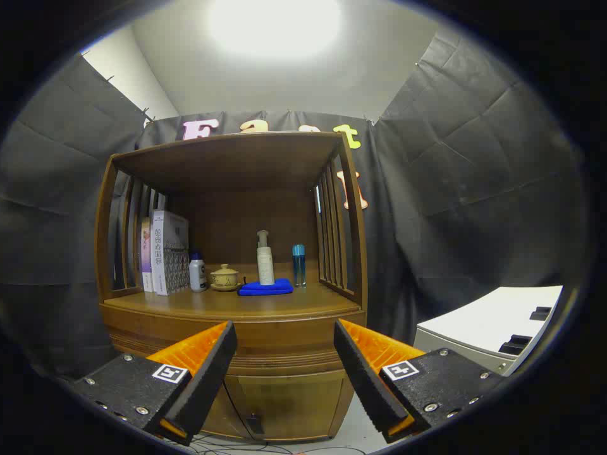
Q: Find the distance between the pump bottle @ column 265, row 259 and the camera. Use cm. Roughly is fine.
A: Approximately 58 cm.
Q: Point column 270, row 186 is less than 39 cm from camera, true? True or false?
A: false
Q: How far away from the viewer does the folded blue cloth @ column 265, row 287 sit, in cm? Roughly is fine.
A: Approximately 49 cm.
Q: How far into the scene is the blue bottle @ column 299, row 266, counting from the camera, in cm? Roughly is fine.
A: It's 59 cm away.
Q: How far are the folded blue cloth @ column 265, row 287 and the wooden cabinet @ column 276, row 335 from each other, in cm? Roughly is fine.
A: roughly 20 cm
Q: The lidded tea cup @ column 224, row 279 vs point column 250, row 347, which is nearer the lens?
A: Point column 250, row 347 is closer to the camera.
